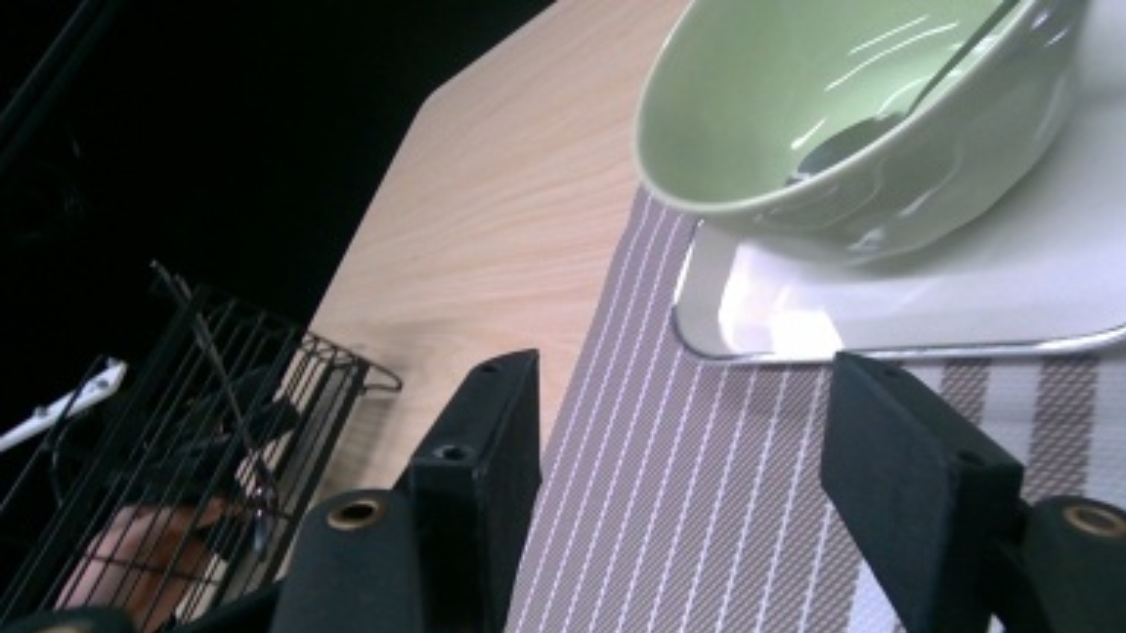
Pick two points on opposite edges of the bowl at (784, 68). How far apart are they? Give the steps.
Physical span ≈ 11.0 cm
Edge pixels: (637, 130), (1057, 130)
Span in the image = 1057 − 637 = 420 px
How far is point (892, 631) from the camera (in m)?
0.149
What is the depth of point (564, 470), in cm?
26.4
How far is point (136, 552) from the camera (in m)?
0.431
